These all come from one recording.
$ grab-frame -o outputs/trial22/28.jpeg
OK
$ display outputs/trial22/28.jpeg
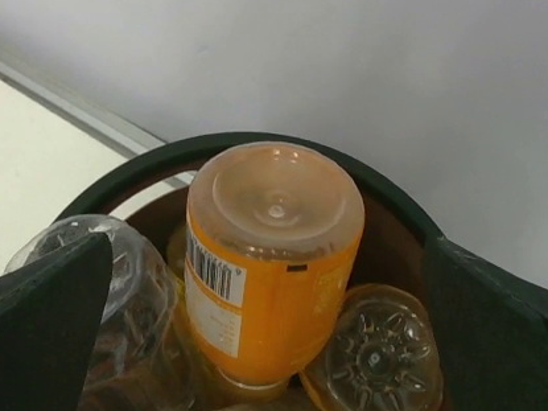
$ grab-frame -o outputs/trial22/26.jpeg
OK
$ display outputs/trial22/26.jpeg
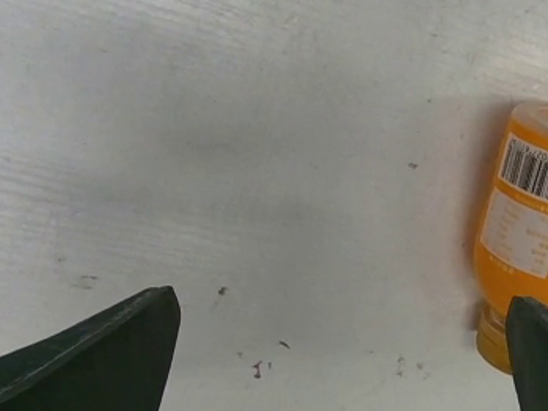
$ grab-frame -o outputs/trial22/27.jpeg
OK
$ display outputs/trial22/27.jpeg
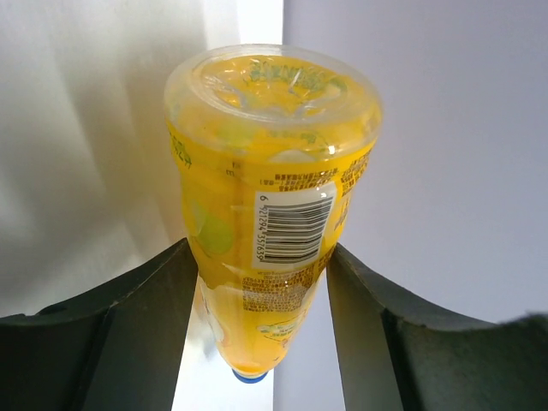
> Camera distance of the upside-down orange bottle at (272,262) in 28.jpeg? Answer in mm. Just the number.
161
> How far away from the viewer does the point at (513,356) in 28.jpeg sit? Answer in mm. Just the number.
93
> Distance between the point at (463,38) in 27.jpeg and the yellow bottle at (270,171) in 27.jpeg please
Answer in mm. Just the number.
166
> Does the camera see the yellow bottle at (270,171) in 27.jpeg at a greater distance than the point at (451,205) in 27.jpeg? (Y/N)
N
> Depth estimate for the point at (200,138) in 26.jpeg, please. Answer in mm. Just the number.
242
